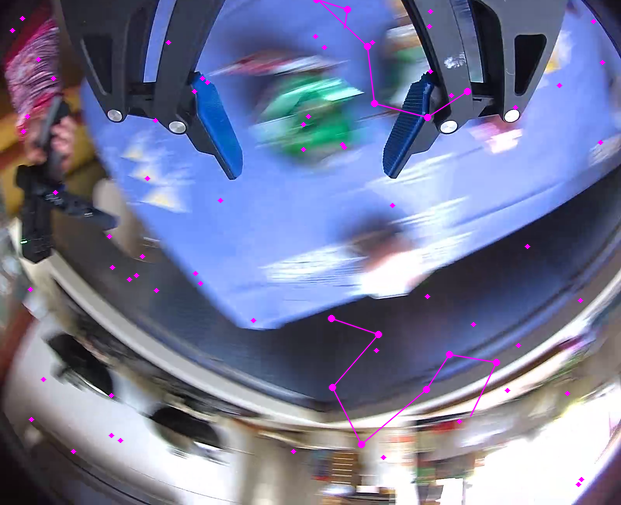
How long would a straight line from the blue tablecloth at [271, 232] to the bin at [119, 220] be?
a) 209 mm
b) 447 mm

b) 447 mm

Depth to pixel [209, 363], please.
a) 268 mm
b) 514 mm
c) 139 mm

b) 514 mm

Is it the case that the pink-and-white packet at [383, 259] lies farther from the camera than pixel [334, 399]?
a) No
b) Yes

a) No

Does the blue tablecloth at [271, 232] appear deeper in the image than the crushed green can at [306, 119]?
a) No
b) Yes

b) Yes

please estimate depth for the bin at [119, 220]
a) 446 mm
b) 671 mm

a) 446 mm

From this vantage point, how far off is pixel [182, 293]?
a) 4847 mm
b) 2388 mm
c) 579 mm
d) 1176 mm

c) 579 mm

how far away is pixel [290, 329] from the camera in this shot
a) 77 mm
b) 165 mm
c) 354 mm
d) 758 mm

d) 758 mm

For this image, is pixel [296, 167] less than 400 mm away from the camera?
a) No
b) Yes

b) Yes

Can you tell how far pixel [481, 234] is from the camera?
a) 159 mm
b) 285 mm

b) 285 mm

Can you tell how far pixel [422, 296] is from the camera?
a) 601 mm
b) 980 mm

a) 601 mm

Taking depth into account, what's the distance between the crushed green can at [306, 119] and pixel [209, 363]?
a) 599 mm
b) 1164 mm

a) 599 mm

